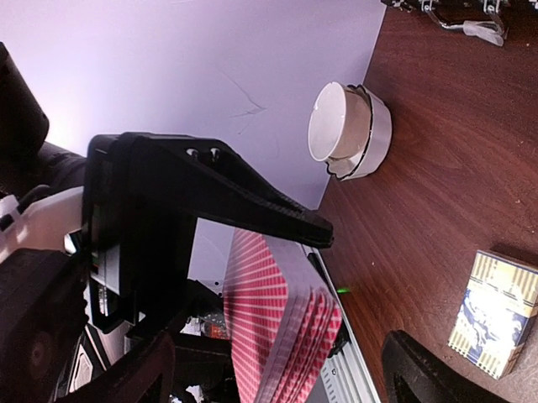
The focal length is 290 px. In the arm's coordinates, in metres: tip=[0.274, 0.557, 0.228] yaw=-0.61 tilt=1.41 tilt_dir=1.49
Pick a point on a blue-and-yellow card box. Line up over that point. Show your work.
Blue-and-yellow card box: at (498, 312)
Where the gripper would land: (277, 352)
Offset right in the picture ≈ -0.020 m, ignoring height (the point only appears right of the landing spot because of the viewpoint)
Offset up in the picture ≈ 0.010 m
Picture right, in the arm's axes = (cos(yaw), sin(yaw)) = (cos(-0.61), sin(-0.61)) = (0.820, -0.573)
Picture up, in the arm's axes = (-sin(yaw), cos(yaw)) = (0.573, 0.820)
Move = offset right × picture right + offset up × picture up = -0.020 × (0.820, -0.573) + 0.010 × (0.573, 0.820) = (-0.011, 0.020) m
New position = tip + move = (0.274, 0.557) + (-0.011, 0.020) = (0.263, 0.577) m
Distance to move = √((-0.011)² + 0.020²) = 0.023 m
Lined up before the move (within 0.02 m)? 0.023 ≥ 0.02, so no
